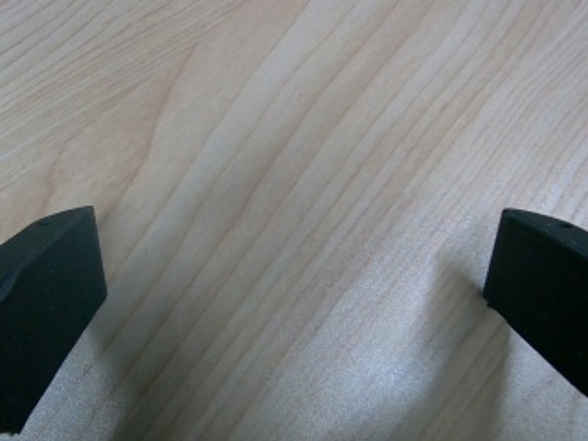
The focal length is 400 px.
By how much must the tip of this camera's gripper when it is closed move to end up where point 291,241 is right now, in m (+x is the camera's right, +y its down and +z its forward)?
(-0.001, 0.000, 0.022)

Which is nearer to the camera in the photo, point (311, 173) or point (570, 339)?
point (570, 339)

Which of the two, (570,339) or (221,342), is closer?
(570,339)

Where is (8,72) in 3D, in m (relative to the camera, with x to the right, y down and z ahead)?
(-0.117, -0.061, 0.153)

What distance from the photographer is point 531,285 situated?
89mm

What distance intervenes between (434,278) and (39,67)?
0.565ft

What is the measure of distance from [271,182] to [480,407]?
97 millimetres

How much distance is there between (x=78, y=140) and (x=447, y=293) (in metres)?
0.14

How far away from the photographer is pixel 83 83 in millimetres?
153

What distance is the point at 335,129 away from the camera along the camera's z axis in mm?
151

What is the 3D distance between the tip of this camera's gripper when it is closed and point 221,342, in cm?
4.0

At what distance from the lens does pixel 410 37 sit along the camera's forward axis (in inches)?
6.64

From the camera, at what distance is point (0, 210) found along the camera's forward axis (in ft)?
0.44

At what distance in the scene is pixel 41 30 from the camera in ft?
0.53

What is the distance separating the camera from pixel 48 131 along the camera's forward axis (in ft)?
0.47

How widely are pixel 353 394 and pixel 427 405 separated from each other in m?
0.02

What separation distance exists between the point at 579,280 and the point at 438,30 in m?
0.13

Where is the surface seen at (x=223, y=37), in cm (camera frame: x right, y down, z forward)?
(-3.0, -7.6, 16.4)

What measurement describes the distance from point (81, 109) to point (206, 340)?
0.10 m

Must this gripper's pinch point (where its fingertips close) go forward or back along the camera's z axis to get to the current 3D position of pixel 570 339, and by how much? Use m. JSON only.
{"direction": "back", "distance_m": 0.033}

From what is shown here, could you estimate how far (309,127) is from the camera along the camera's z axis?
151mm

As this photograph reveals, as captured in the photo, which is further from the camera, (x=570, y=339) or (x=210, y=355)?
(x=210, y=355)

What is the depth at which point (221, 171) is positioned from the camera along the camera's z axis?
14.3 centimetres

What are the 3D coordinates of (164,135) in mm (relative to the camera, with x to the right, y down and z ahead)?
(-49, -32, 147)

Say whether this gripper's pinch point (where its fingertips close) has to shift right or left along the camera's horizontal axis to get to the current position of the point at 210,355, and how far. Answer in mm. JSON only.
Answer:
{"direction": "left", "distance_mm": 26}
